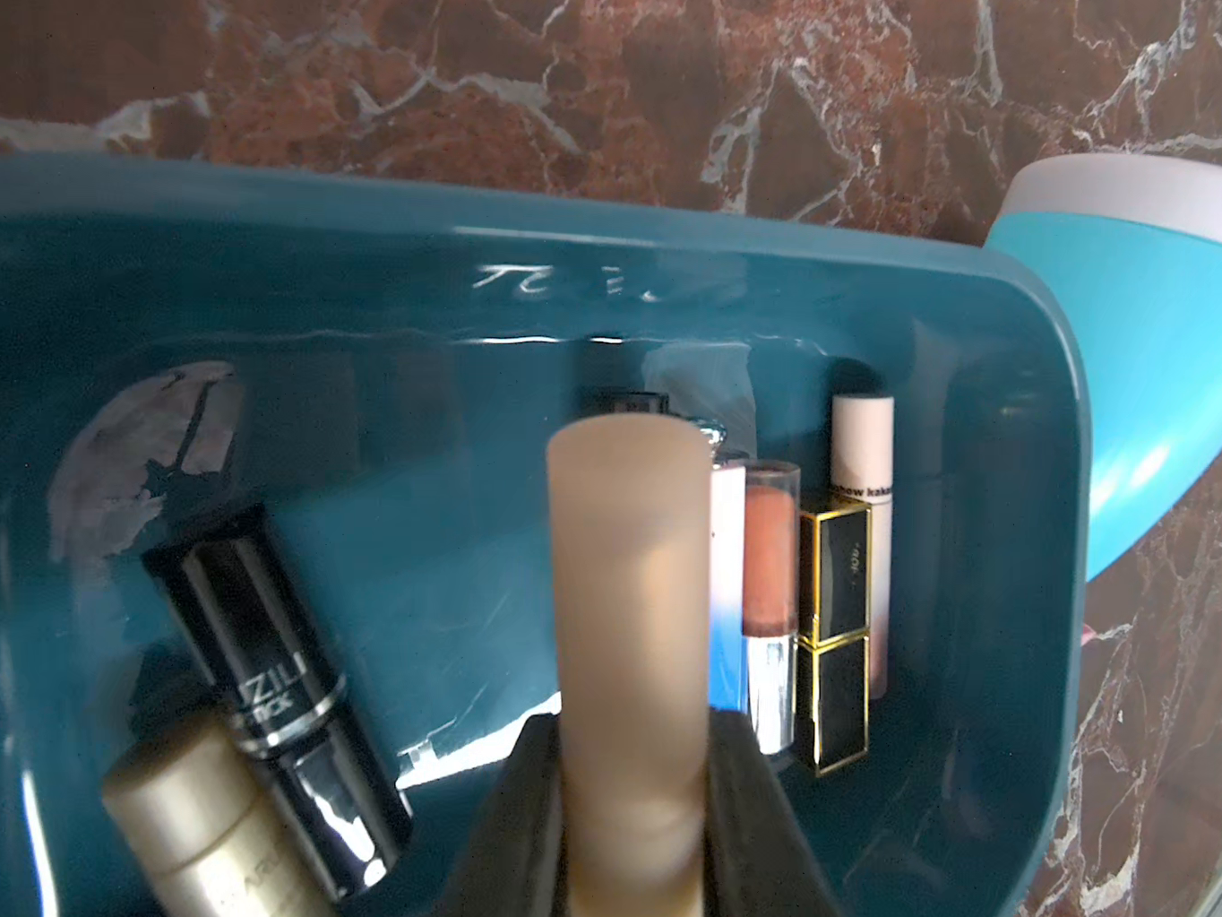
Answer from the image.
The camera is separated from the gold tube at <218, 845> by 11.1cm.
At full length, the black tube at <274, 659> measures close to 7.8cm.
